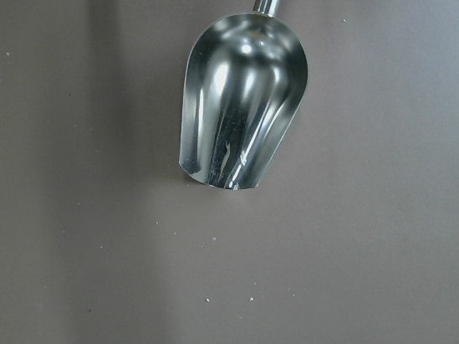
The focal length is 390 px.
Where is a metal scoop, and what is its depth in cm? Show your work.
Location: (246, 74)
Edges: (188, 61), (306, 77)
Apparent size = sqrt((306 - 188)**2 + (77 - 61)**2) = 119 px
Physical size ~ 9.6 cm
Distance from the camera = focal length * physical size / apparent size = 390 * 9.6 / 119 = 31.5 cm
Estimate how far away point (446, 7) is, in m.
0.351
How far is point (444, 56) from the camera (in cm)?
35.1
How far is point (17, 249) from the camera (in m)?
0.346
